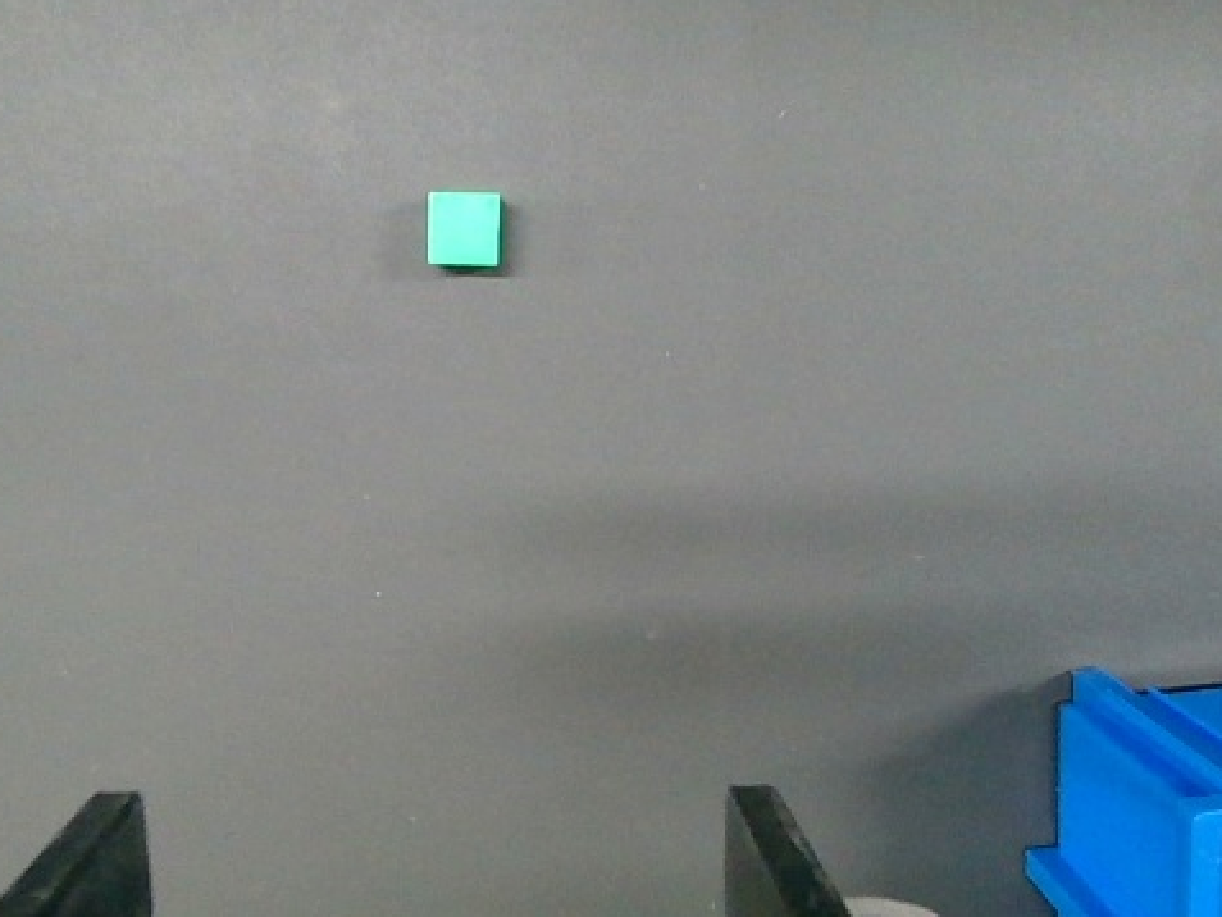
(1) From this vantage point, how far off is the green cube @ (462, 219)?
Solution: 49.9 centimetres
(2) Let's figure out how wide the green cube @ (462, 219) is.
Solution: 3.5 centimetres
